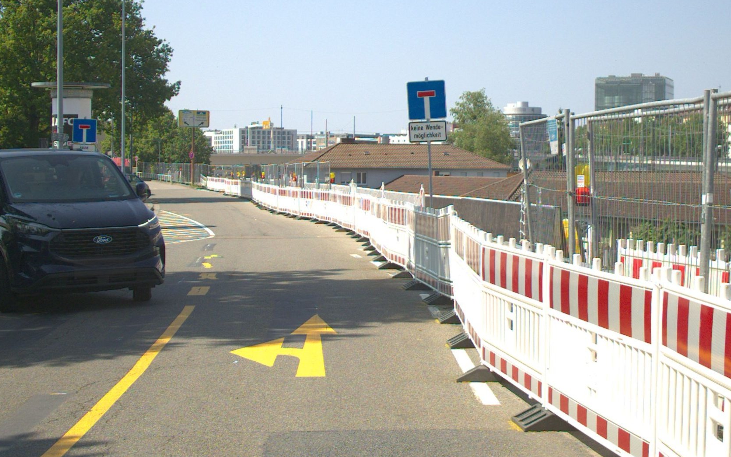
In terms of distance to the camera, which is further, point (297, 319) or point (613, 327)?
point (297, 319)

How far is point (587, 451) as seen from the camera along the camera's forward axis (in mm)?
8560

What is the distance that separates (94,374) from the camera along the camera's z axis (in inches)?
483

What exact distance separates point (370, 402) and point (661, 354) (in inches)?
145

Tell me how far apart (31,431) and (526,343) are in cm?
330

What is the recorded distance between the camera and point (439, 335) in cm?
1460

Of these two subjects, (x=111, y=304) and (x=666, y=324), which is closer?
(x=666, y=324)

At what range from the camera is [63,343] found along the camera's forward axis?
14638 mm

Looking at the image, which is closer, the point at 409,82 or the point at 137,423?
the point at 137,423

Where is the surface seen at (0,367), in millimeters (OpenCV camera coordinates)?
(-3175, 1203, 13052)

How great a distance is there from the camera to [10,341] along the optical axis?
586 inches

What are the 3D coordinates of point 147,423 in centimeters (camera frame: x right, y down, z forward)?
(-141, 125, 973)

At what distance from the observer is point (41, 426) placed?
9.67 m

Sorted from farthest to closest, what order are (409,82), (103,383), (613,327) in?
(409,82) → (103,383) → (613,327)

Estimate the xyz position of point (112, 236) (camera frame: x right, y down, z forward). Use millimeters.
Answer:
(-3009, 93, 17810)

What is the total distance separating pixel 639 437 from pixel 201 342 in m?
7.41

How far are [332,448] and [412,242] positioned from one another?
47.1ft

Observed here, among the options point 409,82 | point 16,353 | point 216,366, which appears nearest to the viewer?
point 216,366

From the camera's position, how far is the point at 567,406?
8.91 metres

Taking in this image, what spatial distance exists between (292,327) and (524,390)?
4983mm

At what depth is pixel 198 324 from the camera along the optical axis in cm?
1611

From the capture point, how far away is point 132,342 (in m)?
14.3

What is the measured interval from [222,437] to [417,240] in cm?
1350
